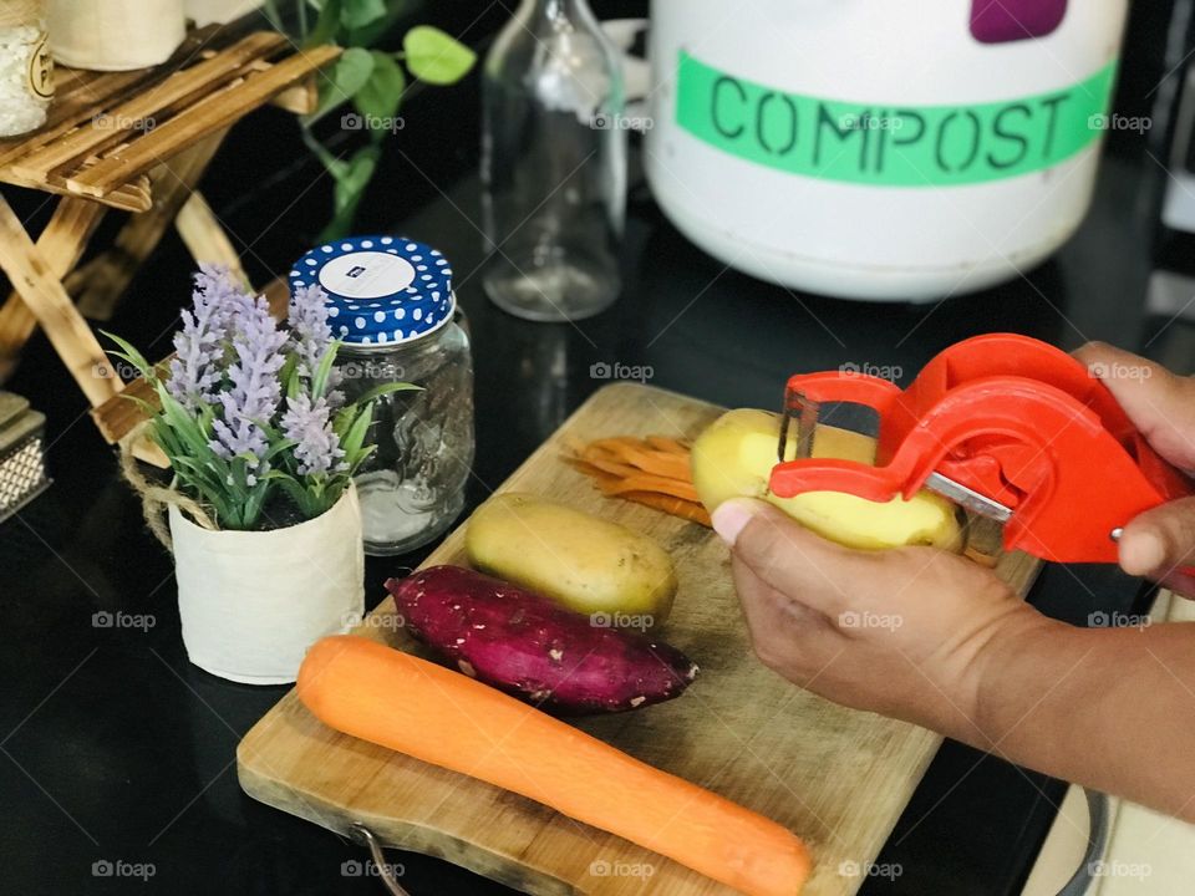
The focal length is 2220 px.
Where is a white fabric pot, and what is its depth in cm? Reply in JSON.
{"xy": [267, 592], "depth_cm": 86.8}
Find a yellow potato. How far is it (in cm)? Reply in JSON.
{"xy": [819, 512], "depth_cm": 85.7}
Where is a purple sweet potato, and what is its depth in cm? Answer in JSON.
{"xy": [535, 644], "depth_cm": 85.9}
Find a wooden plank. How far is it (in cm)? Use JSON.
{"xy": [147, 108], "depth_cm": 94.6}
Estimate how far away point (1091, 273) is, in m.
1.214
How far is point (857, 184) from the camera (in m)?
1.057
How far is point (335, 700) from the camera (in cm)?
84.3
